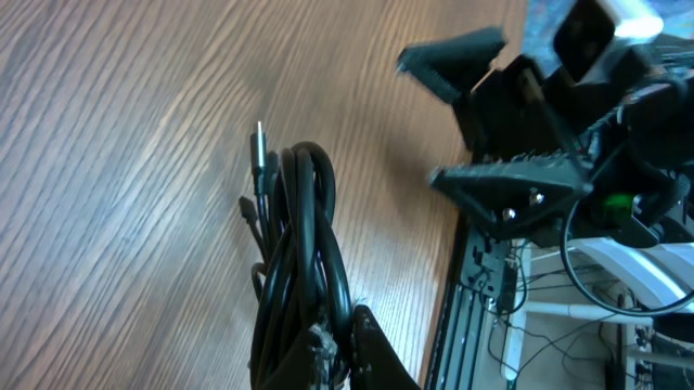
**Question:** Please compute the straight-line distance between the point at <526, 50> and the point at <104, 124>.
[A] 200 centimetres
[B] 91 centimetres
**Answer:** [B]

**Question:** the depth at the point at <473, 64>?
[A] 17 centimetres
[B] 11 centimetres
[C] 26 centimetres
**Answer:** [C]

**Question:** For this image, is the point at <645, 251> less than 20 centimetres away from the camera?
[A] No
[B] Yes
**Answer:** [A]

**Question:** How far from the camera would you say the point at <121, 326> is?
[A] 29 centimetres
[B] 45 centimetres
**Answer:** [A]

**Question:** I'm trying to figure out if the point at <104, 124> or the point at <526, 50> is closer to the camera. Which?
[A] the point at <526, 50>
[B] the point at <104, 124>
**Answer:** [B]

**Question:** At what distance from the camera does the point at <48, 218> appear?
[A] 28 centimetres
[B] 13 centimetres
[C] 59 centimetres
[D] 6 centimetres
**Answer:** [A]

**Question:** Is the point at <362, 244> at less than 88 centimetres from the camera?
[A] No
[B] Yes
**Answer:** [B]

